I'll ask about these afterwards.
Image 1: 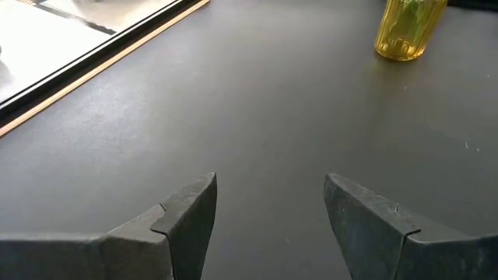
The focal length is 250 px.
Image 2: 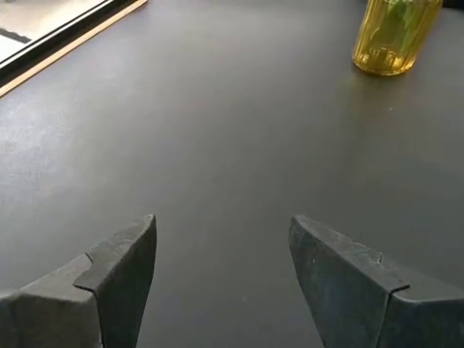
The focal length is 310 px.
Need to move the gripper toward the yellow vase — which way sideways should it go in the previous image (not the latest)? Right.
